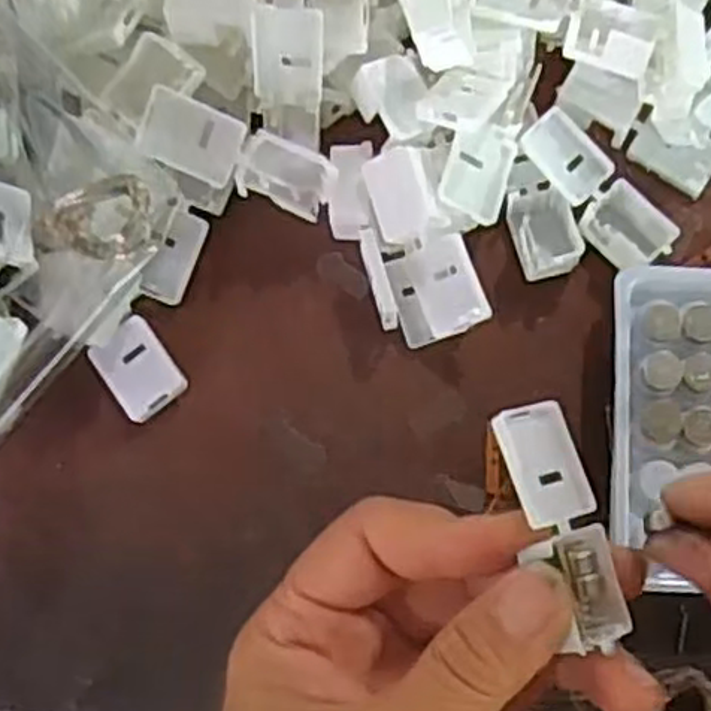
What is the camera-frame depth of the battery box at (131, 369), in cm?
28.9
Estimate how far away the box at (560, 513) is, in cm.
22.4
